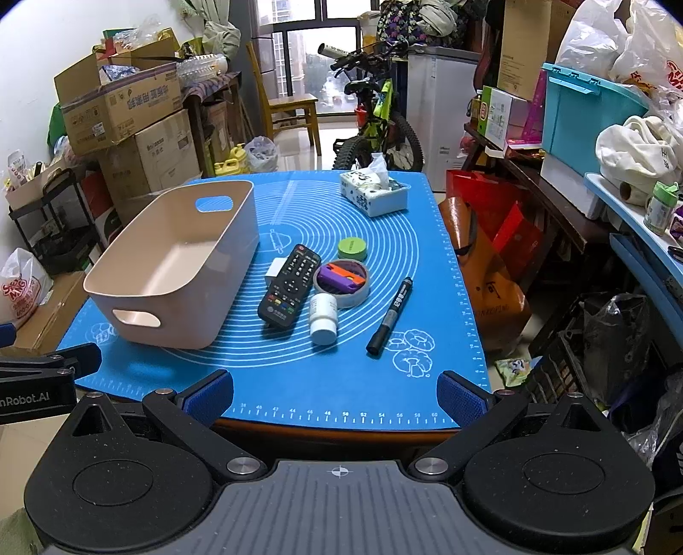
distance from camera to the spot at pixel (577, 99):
19.6 in
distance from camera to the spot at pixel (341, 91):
110.0 in
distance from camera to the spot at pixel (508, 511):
1.6 in
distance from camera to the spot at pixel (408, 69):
61.6 in
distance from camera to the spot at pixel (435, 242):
21.8 in
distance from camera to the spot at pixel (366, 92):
37.5 in
